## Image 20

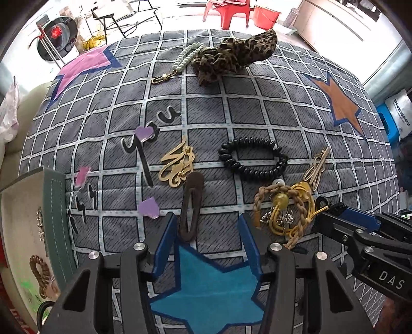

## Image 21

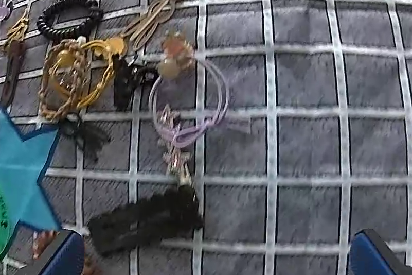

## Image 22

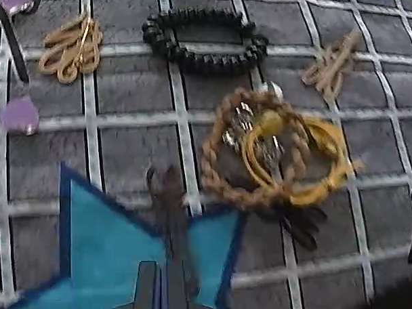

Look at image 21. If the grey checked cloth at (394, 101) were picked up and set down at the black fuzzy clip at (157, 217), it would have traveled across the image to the left.
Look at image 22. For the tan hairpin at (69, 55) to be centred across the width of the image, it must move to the right.
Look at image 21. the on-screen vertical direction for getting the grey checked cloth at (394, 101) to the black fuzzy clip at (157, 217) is down
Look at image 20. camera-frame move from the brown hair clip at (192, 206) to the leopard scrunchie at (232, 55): 3.7 centimeters to the right, 14.5 centimeters up and 0.6 centimeters back
